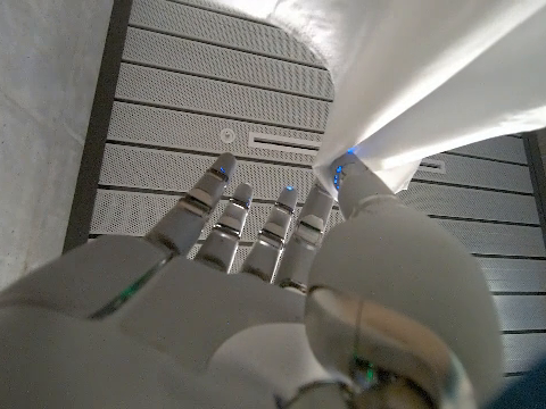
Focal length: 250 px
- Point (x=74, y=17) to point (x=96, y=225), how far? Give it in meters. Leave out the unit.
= 0.75
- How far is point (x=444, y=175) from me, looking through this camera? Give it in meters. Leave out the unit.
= 1.47
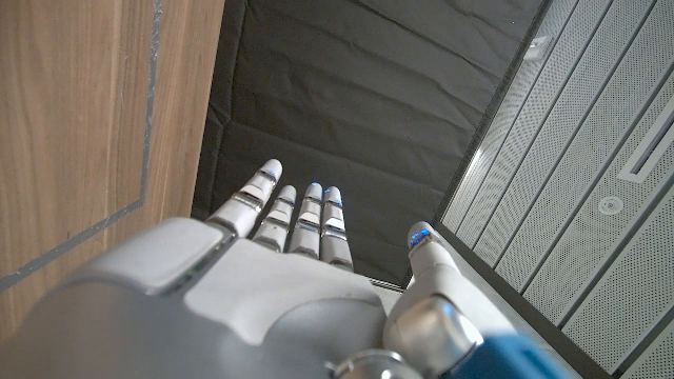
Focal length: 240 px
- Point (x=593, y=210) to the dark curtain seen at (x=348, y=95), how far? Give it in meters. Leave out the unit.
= 1.15
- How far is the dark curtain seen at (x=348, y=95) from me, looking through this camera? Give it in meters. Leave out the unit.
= 0.69
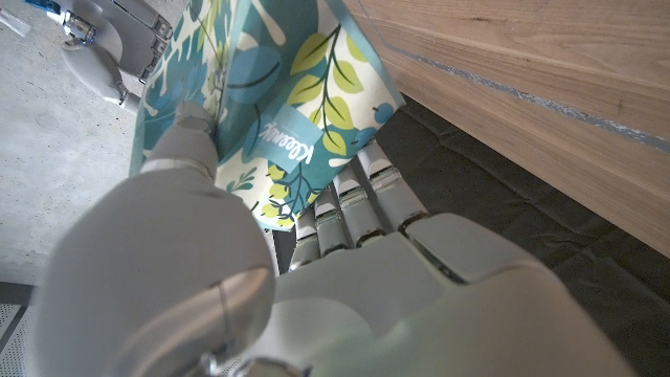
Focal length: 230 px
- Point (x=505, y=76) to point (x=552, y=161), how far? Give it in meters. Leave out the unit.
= 0.19
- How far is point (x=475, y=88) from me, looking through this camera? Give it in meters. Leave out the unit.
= 0.44
